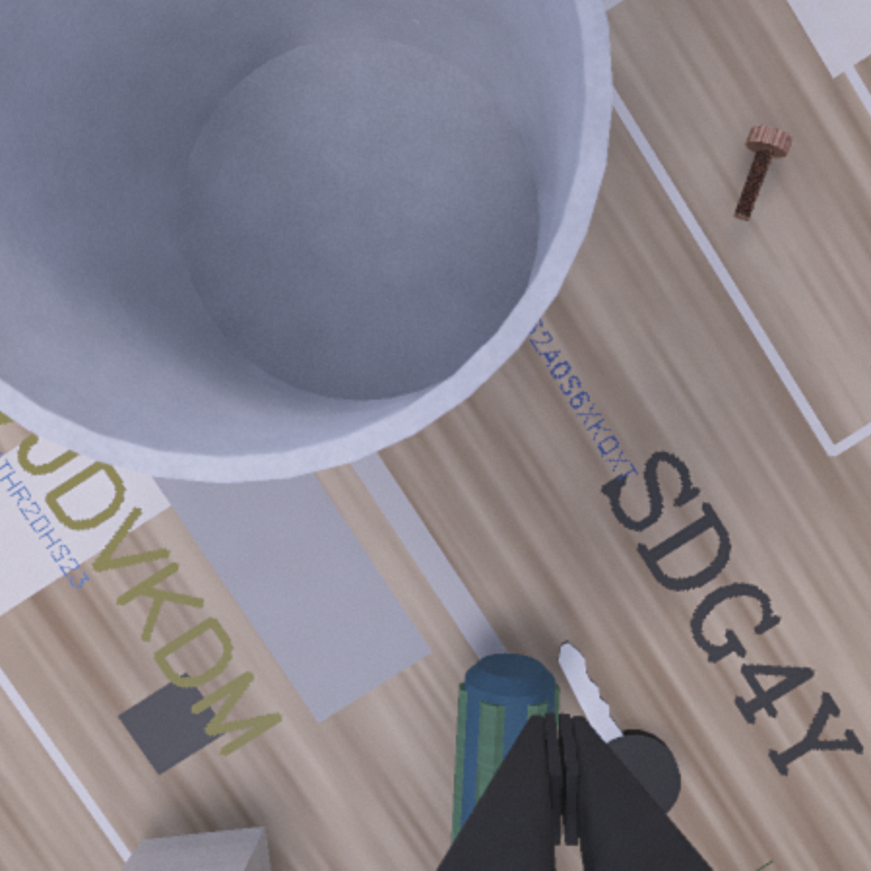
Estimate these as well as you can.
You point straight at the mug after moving 71 millimetres left and 115 millimetres up.
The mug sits 191 millimetres from the camera.
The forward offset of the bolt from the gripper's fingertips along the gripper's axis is 34 millimetres.
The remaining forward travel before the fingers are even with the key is 37 millimetres.
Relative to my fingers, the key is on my right.
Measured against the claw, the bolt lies right.
